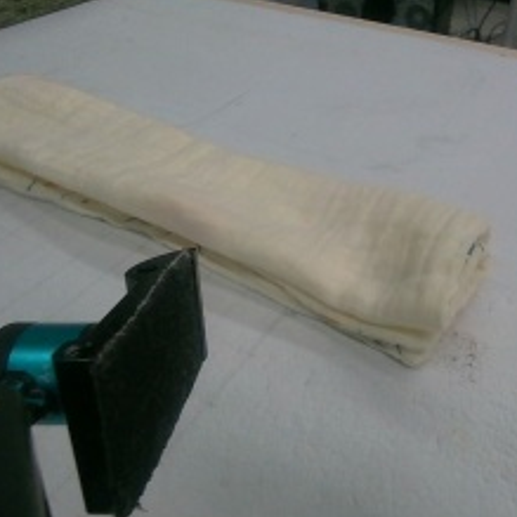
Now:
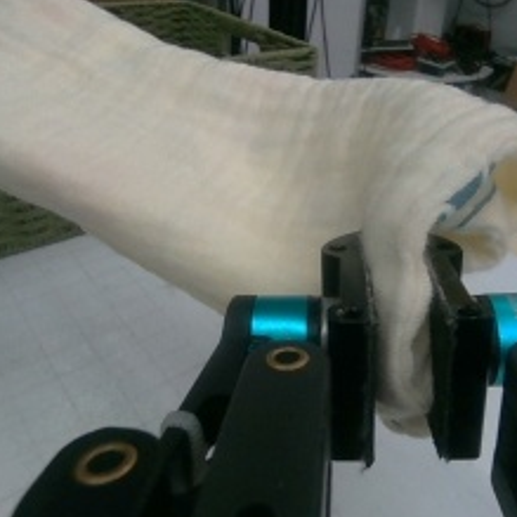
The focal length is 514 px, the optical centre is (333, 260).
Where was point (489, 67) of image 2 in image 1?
out of view
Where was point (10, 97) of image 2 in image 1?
out of view
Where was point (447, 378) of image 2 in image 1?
on the gripper
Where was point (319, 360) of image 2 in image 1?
on the gripper
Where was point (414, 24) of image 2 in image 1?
out of view
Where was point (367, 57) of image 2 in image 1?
out of view
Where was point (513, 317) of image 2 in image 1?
on the gripper
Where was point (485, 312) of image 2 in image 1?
on the gripper
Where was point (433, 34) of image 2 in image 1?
out of view
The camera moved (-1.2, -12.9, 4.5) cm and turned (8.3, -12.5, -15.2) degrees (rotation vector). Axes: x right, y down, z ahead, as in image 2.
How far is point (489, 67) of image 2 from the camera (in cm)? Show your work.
Same point in image 1: out of view, so can't triangulate
Depth by eye ~ 305.5 cm
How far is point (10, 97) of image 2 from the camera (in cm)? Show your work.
Same point in image 1: out of view, so can't triangulate
Depth by eye ~ 16.2 cm
